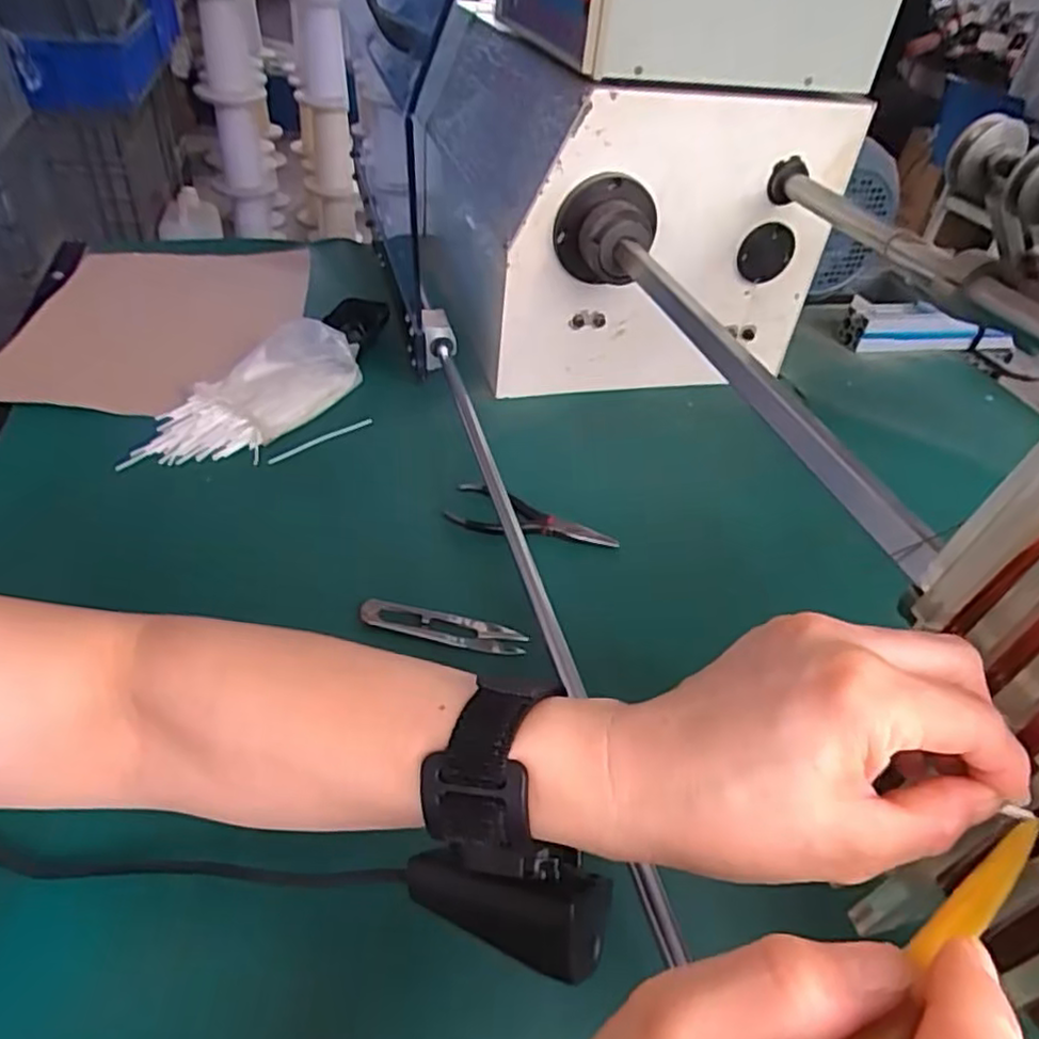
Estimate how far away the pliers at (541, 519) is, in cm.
52.5
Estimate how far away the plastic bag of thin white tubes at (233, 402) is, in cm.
58.9
